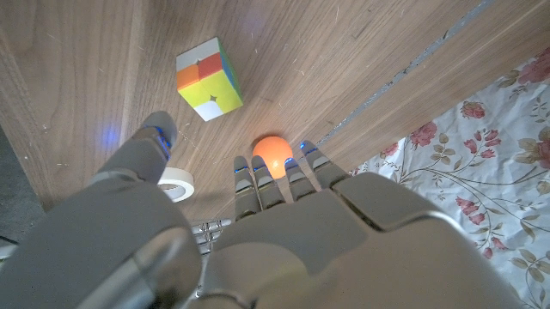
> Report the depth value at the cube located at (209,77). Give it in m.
Close to 0.180 m.
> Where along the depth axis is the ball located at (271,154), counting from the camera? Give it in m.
Roughly 0.328 m from the viewpoint.
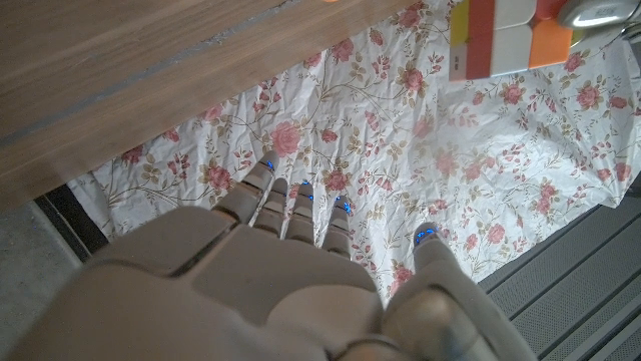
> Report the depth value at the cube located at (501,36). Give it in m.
Close to 0.135 m.
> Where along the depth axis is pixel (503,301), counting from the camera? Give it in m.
Roughly 1.312 m from the viewpoint.
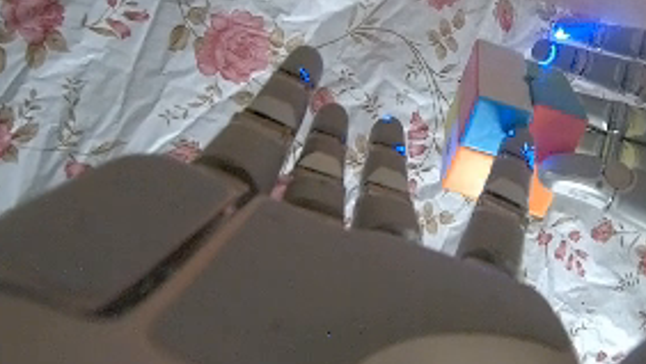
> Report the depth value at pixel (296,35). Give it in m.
Close to 0.630 m.
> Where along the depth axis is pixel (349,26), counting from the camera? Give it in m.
Roughly 0.635 m from the viewpoint.
